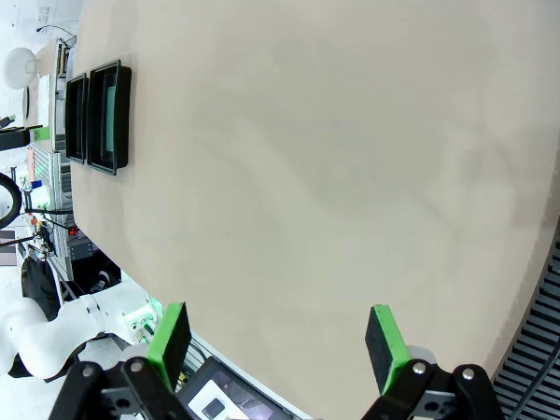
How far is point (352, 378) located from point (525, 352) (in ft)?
0.570

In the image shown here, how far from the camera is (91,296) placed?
769 millimetres

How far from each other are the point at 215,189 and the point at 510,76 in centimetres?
31.7

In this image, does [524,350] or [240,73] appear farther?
[240,73]

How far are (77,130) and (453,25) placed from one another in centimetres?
75.5

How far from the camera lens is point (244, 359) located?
40.4 centimetres

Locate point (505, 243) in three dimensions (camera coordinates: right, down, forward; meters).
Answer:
(0.159, 0.022, 0.197)

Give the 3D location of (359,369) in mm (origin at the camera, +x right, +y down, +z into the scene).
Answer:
(78, 154, 292)

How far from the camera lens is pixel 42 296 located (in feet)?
4.943

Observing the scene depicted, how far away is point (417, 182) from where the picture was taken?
235 millimetres

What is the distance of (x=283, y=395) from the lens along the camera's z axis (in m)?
0.368

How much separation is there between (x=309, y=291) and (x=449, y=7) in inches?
10.98

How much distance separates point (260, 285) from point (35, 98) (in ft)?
6.796

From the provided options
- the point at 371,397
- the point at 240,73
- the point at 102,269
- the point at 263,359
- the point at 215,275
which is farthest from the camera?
the point at 102,269

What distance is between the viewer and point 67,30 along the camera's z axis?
7.912 feet

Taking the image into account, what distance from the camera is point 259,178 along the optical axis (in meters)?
0.334

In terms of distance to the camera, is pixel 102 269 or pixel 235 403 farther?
pixel 102 269

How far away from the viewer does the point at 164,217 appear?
1.528 ft

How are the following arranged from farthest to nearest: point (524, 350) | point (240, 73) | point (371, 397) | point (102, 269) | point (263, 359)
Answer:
point (102, 269) > point (263, 359) > point (240, 73) > point (371, 397) > point (524, 350)

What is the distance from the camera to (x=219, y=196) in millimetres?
379

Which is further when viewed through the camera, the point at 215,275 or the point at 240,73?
the point at 215,275

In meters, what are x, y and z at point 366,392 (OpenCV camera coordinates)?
(0.087, 0.181, 0.290)

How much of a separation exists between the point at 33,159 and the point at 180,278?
80.94 inches
